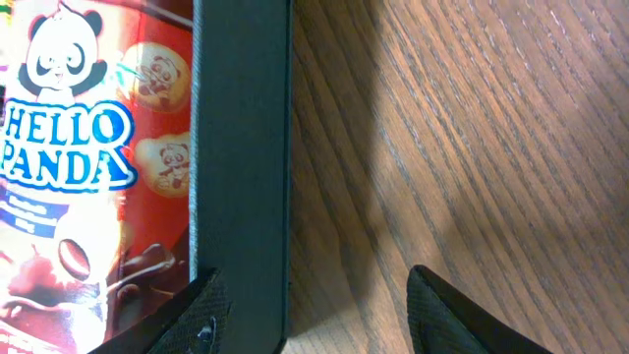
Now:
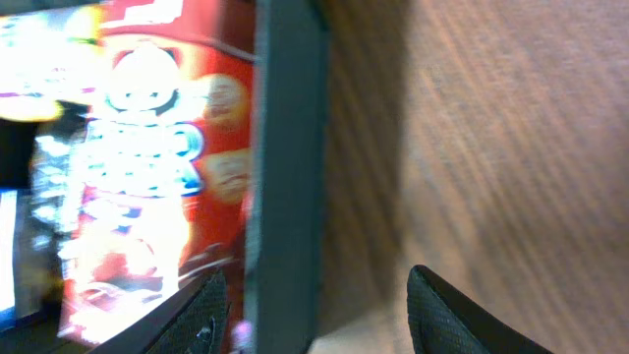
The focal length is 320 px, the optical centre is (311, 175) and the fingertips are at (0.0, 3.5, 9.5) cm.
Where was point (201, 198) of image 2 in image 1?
[133, 192]
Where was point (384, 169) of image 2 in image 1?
[355, 155]
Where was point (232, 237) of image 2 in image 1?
[175, 236]
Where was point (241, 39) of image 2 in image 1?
[177, 3]
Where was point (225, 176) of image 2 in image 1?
[163, 165]
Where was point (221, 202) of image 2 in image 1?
[160, 196]
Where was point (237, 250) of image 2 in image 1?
[181, 251]
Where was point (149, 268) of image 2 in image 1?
[80, 275]
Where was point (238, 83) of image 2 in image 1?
[174, 54]
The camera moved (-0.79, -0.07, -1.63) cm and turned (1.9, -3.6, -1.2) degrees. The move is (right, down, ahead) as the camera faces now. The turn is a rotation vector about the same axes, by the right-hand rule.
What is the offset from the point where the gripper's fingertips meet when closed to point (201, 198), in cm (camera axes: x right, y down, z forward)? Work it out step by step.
In image 1: (133, 192)
Lens distortion: small
With the camera's turn undone = (133, 192) rotated by (-1.9, 3.6, 1.2) degrees = (158, 199)
Parallax in x = 158 - 201 = -43 px
Pixels from centre = 158 - 311 = -153 px
Depth = (focal length * move right - pixels from centre * move ahead) / parallax = (320 * (-0.79) - (-153) * (-1.63)) / (-43) = (-252.8 - 249.39) / (-43) = -502.19 / (-43) = 11.7 cm
Right of the camera = (x - centre x) * depth / focal length = (201 - 311) * 11.7 / 320 = -4.0 cm
Down from the camera = (y - centre y) * depth / focal length = (198 - 175) * 11.7 / 320 = 0.8 cm
Offset = (right, down, depth) - fingertips = (-4.0, 0.8, 11.7) - (0.0, 3.5, 9.5) = (-4.0, -2.7, 2.2) cm
Is that point where the fingertips would close? no
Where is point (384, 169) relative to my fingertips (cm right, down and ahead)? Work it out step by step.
In image 1: (355, 155)
Lens distortion: small
With the camera's turn undone = (355, 155) rotated by (-1.9, 3.6, 1.2) degrees = (376, 167)
Parallax in x = 376 - 384 = -8 px, too small to triangulate
Depth: about 17.2 cm
Right of the camera = (x - centre x) * depth / focal length = (384 - 311) * 17.2 / 320 = 3.9 cm
Down from the camera = (y - centre y) * depth / focal length = (169 - 175) * 17.2 / 320 = -0.3 cm
Offset = (right, down, depth) - fingertips = (3.9, -0.3, 17.2) - (0.0, 3.5, 9.5) = (3.9, -3.8, 7.7) cm
Is that point where the fingertips would close? no
